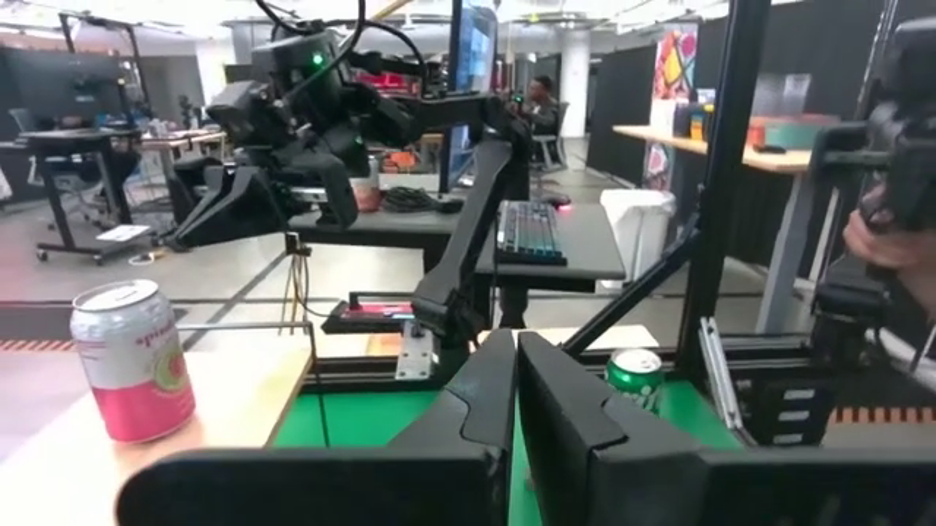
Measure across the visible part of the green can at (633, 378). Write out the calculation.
True span ≈ 5.9 cm
Endpoints: (606, 373), (661, 383)
Span in the image = sqrt((661 - 606)^2 + (383 - 373)^2) = 56 px
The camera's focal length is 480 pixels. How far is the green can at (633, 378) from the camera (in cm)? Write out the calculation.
Distance = focal length * true span / span in the image = 480 * 5.9 / 56 = 50.6 cm
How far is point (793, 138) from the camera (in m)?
2.11
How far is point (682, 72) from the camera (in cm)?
375.1
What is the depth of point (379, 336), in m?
0.83
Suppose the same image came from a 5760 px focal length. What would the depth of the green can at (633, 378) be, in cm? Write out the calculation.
Distance = focal length * true span / span in the image = 5760 * 5.9 / 56 = 606.9 cm
